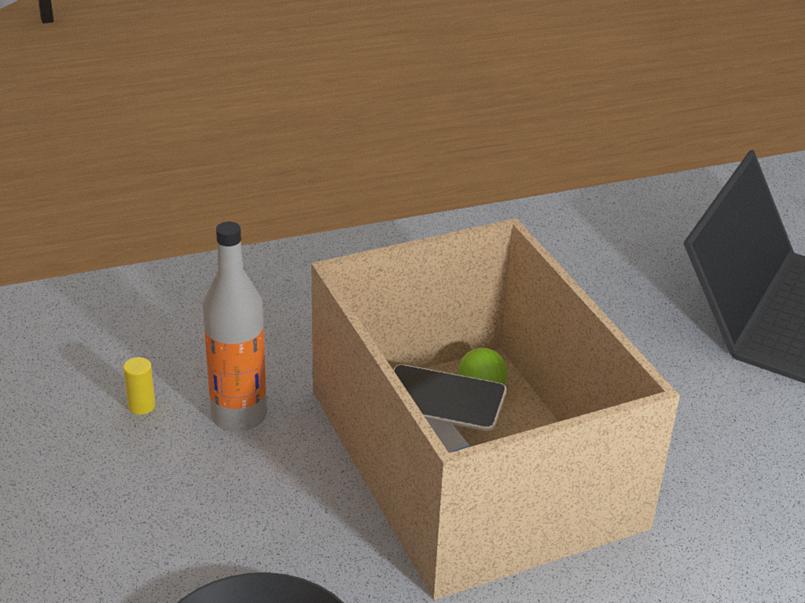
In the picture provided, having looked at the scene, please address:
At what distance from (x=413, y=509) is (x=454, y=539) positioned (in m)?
0.07

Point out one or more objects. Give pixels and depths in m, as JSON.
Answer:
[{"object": "bottle", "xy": [234, 339], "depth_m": 1.641}, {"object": "phone", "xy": [453, 396], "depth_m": 1.720}]

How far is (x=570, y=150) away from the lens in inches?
144.79

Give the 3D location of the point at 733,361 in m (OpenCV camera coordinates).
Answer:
(0.483, 0.088, 1.890)

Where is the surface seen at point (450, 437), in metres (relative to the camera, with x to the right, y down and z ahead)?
(0.062, 0.176, 1.675)

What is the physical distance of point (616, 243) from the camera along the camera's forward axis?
2128 mm

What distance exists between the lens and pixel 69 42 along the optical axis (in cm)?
412.7

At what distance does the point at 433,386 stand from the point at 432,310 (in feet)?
0.38

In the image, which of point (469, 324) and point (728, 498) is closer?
point (728, 498)

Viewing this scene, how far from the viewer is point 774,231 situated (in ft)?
6.75

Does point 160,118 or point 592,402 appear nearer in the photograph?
point 592,402

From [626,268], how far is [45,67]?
249.1 cm

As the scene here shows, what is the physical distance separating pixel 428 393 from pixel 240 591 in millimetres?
394

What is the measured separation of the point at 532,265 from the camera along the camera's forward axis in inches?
68.31

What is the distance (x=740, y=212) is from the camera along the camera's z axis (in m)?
1.97

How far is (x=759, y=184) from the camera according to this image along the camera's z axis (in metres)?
2.04

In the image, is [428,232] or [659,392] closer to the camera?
[659,392]

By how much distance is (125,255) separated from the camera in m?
3.19
